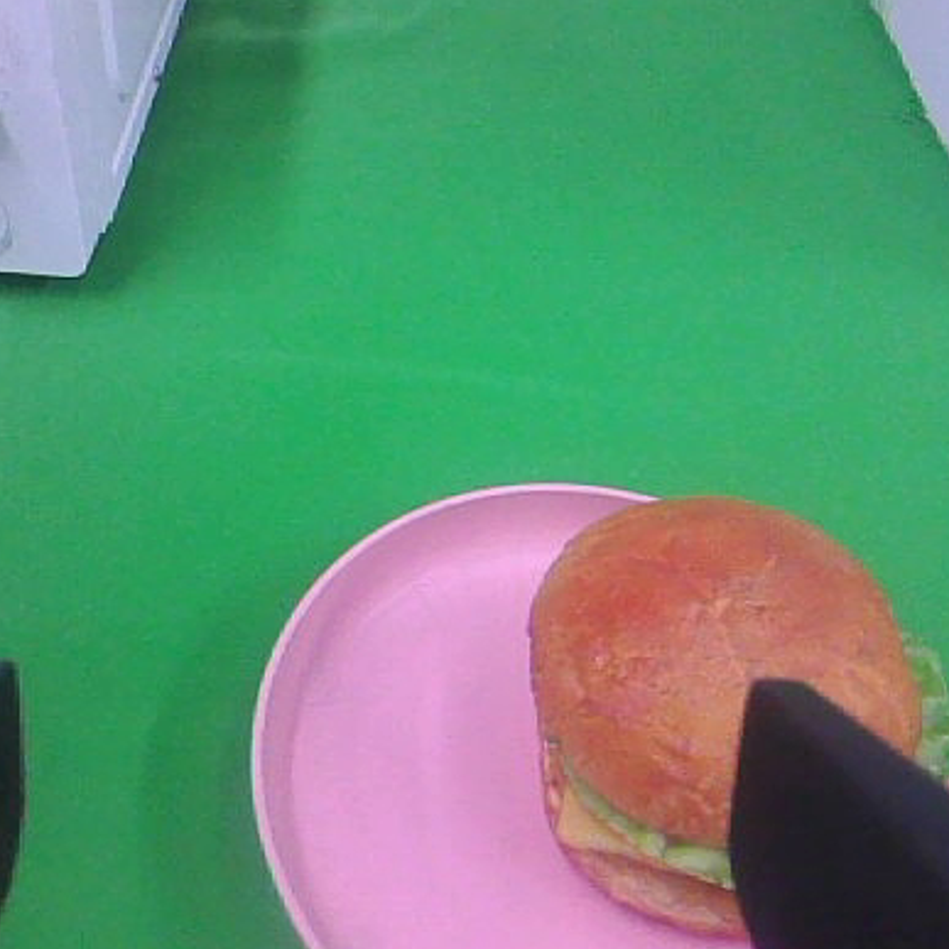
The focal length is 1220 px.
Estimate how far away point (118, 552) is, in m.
0.44
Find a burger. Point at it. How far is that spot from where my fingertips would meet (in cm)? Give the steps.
Where the fingertips would meet: pixel (395, 752), depth ~ 12.0 cm
Burger: pixel (717, 714), depth ~ 30.4 cm
Ahead = object depth - fingertip depth = 30.4 - 12.0 = 18.4 cm
Right of the fingertips ~ 8.0 cm
Down from the fingertips ~ 3.8 cm
Distance = sqrt(ahead**2 + right**2 + down**2) = sqrt(18.4**2 + 8.0**2 + 3.8**2) = 20.4 cm
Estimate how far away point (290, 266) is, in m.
0.56
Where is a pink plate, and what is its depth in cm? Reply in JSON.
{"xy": [393, 810], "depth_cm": 37.1}
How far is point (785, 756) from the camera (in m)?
0.11
